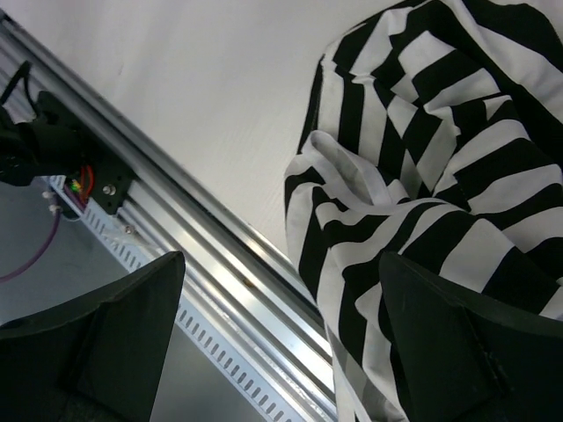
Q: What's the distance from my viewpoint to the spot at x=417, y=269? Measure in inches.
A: 4.6in
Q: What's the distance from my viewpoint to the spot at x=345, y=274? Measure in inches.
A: 7.8in
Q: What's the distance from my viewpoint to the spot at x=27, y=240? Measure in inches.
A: 21.5in
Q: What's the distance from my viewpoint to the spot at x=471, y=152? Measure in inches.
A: 7.8in
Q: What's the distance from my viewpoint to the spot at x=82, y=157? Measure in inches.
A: 16.8in
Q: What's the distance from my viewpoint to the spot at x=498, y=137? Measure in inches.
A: 7.5in
